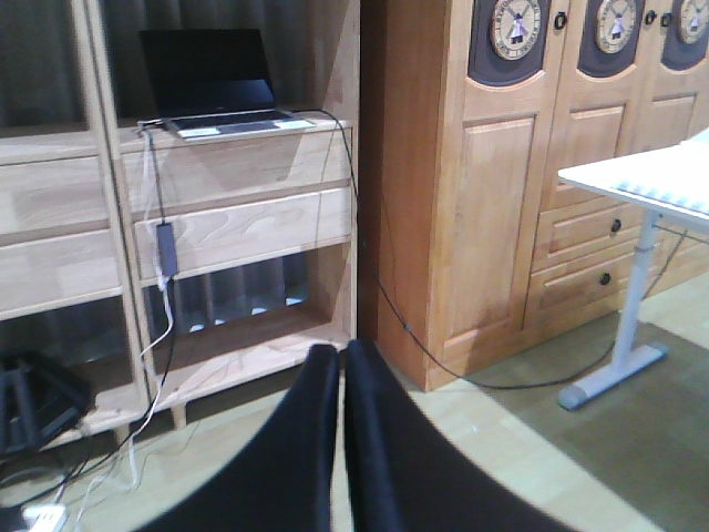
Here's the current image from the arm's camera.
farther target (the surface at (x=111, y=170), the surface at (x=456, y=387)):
surface at (x=456, y=387)
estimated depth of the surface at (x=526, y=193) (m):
1.5
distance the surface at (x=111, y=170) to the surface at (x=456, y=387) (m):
1.1
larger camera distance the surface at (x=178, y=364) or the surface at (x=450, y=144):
surface at (x=178, y=364)
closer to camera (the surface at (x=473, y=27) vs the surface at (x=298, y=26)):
surface at (x=473, y=27)
